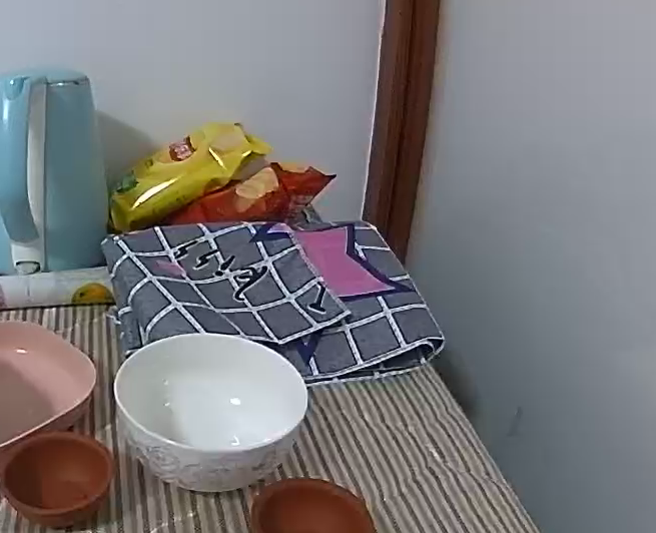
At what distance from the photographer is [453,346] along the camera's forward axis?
0.738 metres

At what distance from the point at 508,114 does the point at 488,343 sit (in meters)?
0.245

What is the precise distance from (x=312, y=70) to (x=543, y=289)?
1.247ft

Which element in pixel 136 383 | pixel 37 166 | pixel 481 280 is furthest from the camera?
pixel 481 280

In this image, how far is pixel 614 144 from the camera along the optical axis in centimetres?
47.9

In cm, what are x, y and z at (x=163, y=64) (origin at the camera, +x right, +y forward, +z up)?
(-17.8, 67.8, 24.1)

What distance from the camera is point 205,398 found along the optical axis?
414 mm

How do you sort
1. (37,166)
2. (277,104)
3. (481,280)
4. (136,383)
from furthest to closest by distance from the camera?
(277,104)
(481,280)
(37,166)
(136,383)

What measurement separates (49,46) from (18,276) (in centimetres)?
27.8

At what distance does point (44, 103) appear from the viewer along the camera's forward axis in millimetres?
505

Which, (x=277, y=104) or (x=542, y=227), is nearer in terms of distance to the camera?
(x=542, y=227)

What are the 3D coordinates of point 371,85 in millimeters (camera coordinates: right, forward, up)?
(64, 784, 235)

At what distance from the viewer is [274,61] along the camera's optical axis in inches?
28.61

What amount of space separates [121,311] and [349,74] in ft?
1.454

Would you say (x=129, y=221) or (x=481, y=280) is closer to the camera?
(x=129, y=221)

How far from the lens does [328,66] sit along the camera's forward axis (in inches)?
29.71

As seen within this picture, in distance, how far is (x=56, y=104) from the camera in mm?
520

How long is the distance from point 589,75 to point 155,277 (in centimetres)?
41.8

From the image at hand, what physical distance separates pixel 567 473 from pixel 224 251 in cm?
38.3

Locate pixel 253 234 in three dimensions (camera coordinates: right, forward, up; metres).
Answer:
(-0.067, 0.563, 0.029)

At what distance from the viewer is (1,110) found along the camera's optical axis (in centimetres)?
50.0

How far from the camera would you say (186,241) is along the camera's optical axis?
0.548 metres

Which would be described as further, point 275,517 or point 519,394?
point 519,394
